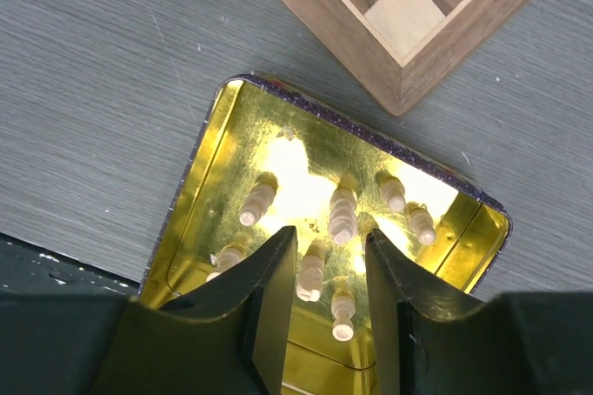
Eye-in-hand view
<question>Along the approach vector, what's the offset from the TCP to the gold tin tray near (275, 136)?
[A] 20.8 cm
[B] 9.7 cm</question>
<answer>[B]</answer>
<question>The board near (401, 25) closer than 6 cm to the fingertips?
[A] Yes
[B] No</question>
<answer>[B]</answer>
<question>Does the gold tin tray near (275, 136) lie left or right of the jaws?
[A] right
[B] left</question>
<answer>[B]</answer>
